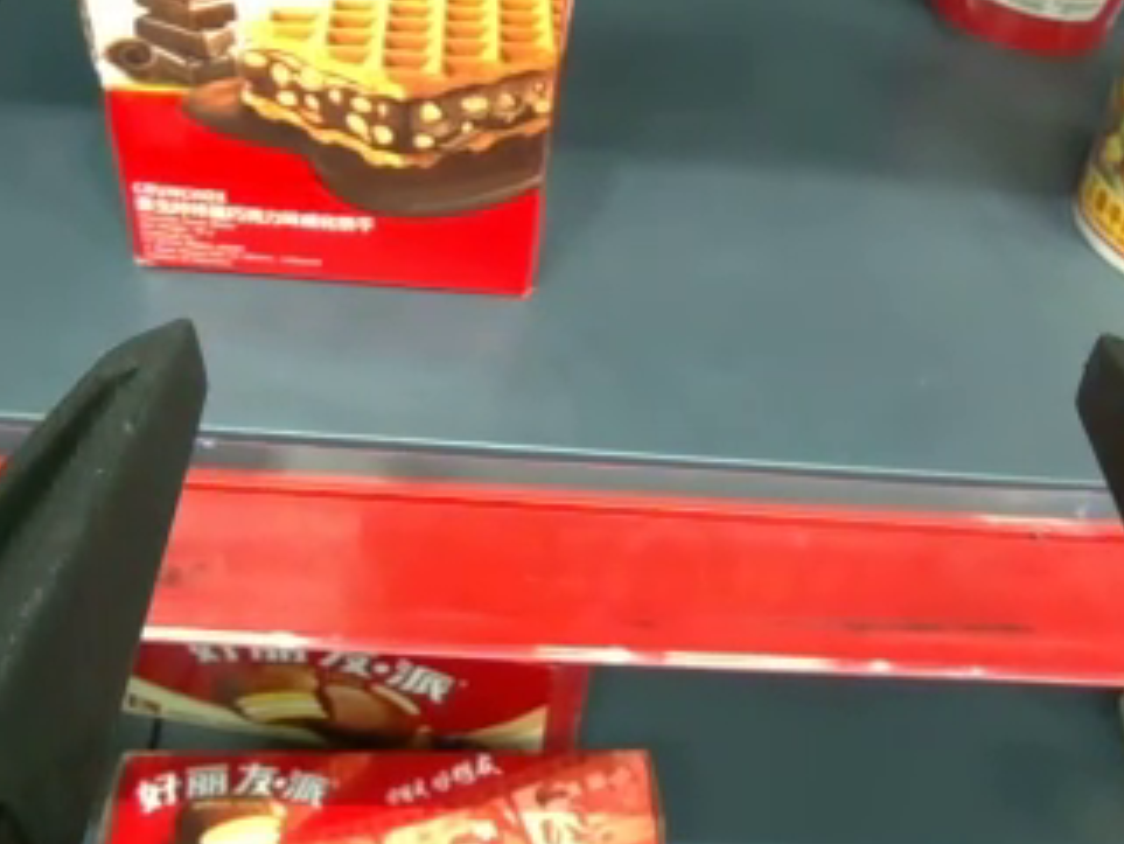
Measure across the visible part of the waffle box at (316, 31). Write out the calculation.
Actual size ~ 10.3 cm
Opposite edges: (89, 31), (565, 31)
Size in the image = 565 - 89 = 476 px
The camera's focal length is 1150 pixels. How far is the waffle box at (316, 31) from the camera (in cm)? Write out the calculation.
Depth = focal length * actual size / size in the image = 1150 * 10.3 / 476 = 24.9 cm
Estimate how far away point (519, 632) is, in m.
0.27
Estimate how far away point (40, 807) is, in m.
0.08
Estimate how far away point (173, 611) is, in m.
0.26
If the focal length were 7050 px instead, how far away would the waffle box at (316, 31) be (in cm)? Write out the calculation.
Depth = focal length * actual size / size in the image = 7050 * 10.3 / 476 = 152.6 cm
